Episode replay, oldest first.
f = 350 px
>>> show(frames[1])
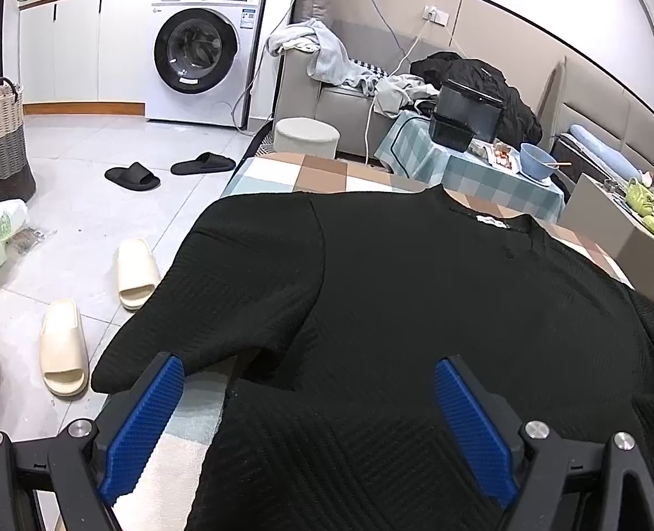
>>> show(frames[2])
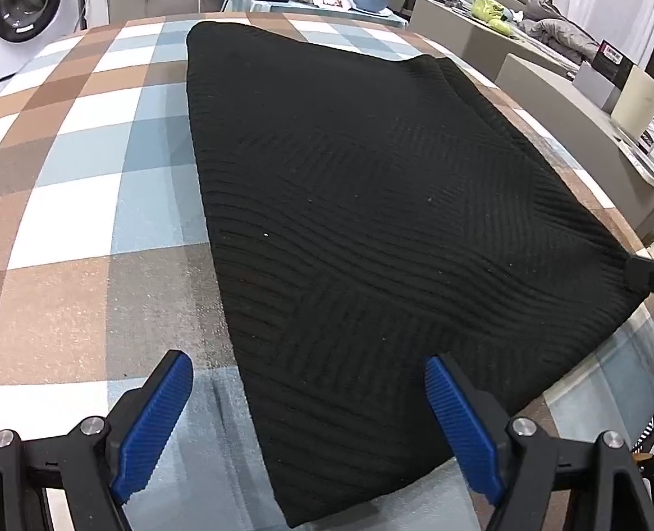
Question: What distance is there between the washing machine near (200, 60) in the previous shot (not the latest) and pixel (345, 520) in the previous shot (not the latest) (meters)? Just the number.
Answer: 2.14

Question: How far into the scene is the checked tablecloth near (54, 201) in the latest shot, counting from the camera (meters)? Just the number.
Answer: 0.17

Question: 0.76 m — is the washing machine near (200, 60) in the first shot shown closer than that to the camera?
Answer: no

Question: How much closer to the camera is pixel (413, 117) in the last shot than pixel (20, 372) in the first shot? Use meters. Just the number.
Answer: 0.32

